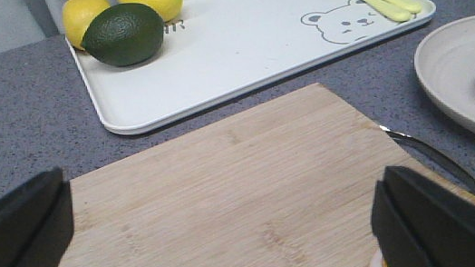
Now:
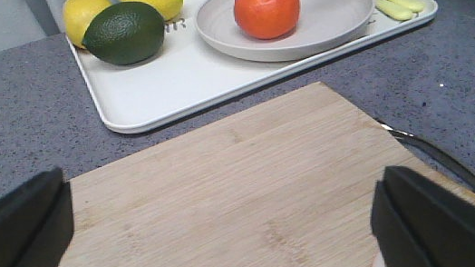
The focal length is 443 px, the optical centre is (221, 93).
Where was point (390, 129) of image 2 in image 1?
[387, 130]
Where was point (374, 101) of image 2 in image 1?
[372, 102]
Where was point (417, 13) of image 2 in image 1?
[415, 14]
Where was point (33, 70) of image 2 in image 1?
[33, 71]
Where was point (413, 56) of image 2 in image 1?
[411, 57]
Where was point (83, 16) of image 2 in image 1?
[83, 18]
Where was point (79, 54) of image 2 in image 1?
[78, 55]
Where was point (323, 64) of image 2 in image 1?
[322, 65]
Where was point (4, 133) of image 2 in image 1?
[3, 135]
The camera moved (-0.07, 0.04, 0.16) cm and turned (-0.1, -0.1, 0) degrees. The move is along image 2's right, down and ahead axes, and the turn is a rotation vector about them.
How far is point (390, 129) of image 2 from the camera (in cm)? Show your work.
Same point in image 1: (387, 130)
Lens distortion: small
Corrected for the turn = (387, 130) rotated by (0.1, 0.1, 0) degrees = (388, 129)
Shift in x = 388 - 390 = -2 px, too small to triangulate
Depth by eye ≈ 33.7 cm
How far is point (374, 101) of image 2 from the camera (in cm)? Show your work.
Same point in image 1: (372, 102)
Lens distortion: small
Corrected for the turn = (372, 102) rotated by (0.1, 0.1, 0) degrees = (373, 101)
Shift in x = 373 - 374 = -1 px, too small to triangulate
Depth by eye ≈ 38.0 cm
